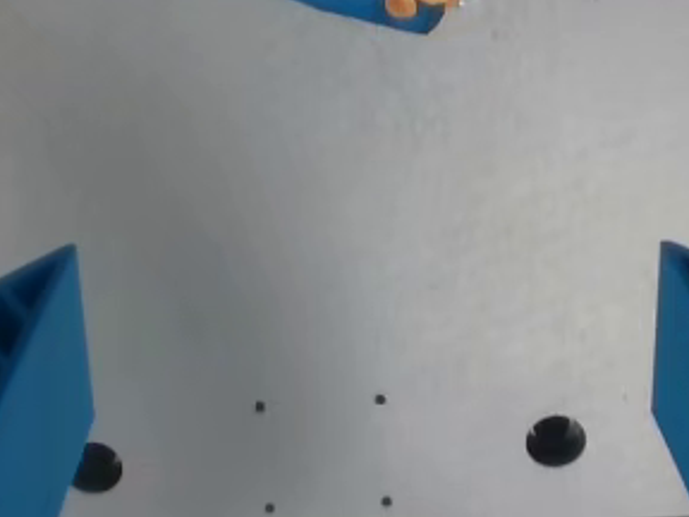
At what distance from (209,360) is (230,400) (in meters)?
0.01

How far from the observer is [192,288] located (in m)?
0.41

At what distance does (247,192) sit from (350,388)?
69 mm

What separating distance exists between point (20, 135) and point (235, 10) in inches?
2.70

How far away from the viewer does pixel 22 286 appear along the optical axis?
0.464 feet

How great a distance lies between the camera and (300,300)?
0.41 m

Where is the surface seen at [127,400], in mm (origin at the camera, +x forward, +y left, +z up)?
(429, 64, -42)

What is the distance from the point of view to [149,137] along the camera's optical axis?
0.40m

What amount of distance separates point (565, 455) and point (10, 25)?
204 millimetres

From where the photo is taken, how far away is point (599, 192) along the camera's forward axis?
1.316 ft

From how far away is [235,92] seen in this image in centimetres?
38.9

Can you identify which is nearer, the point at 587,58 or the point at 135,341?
the point at 587,58

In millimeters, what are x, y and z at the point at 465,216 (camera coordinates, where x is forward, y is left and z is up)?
(404, -34, 12)

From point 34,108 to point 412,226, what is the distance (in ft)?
0.35

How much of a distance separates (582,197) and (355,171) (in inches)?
2.52

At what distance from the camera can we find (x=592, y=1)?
378 mm

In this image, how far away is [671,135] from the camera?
0.39 metres

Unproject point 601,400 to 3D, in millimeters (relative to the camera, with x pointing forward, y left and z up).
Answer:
(428, -77, -42)

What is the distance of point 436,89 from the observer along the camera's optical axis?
38.9cm

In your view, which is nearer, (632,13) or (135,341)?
(632,13)
